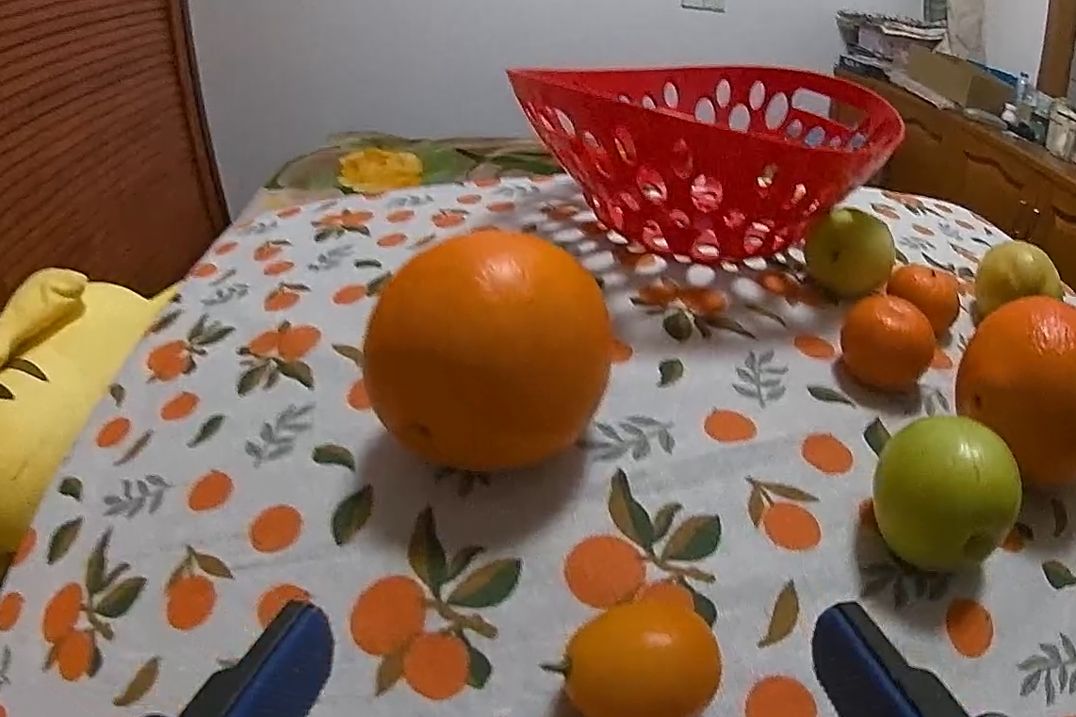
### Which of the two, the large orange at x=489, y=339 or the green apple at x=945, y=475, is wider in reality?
the large orange

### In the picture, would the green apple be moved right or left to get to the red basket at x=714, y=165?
left

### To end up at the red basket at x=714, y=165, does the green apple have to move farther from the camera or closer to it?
farther

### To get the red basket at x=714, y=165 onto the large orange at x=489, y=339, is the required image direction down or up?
down

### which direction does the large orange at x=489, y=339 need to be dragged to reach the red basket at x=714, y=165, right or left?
right

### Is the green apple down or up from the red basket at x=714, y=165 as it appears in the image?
down

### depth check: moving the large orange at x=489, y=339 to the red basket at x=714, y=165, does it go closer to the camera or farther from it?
farther

